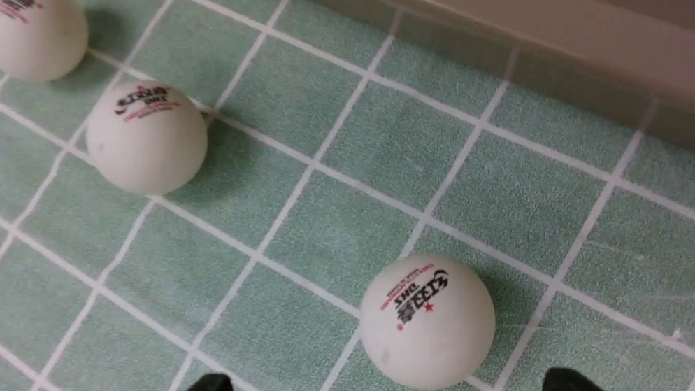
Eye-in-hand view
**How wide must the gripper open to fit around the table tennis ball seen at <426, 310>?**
3.8 centimeters.

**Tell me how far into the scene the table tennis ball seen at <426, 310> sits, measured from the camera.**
16.9 centimeters.

